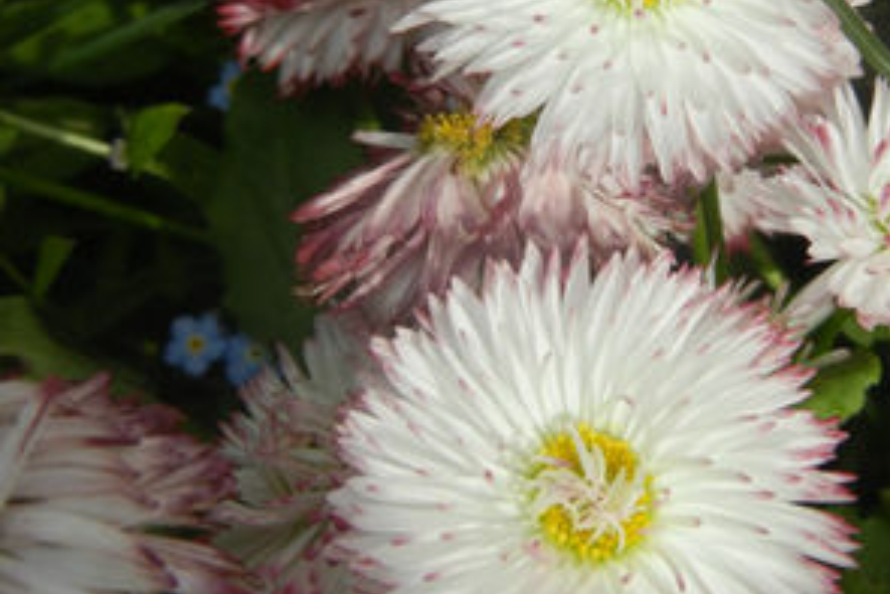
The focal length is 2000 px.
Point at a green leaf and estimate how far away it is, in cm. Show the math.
Location: (270, 197)
Endpoints: (254, 336), (288, 97)
Size in pixels = √((288 − 254)² + (336 − 97)²) = 241 px
True size ≈ 2.7 cm
Distance = focal length × true size ÷ size in pixels = 2000 × 2.7 ÷ 241 = 22.4 cm
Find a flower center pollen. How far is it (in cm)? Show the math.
Location: (589, 492)
Endpoints: (559, 432), (619, 556)
Size in pixels = √((619 − 559)² + (556 − 432)²) = 138 px
True size ≈ 1.2 cm
Distance = focal length × true size ÷ size in pixels = 2000 × 1.2 ÷ 138 = 17.4 cm
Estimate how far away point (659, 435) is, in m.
0.177
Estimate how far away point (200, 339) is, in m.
0.259
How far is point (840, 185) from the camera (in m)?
0.190
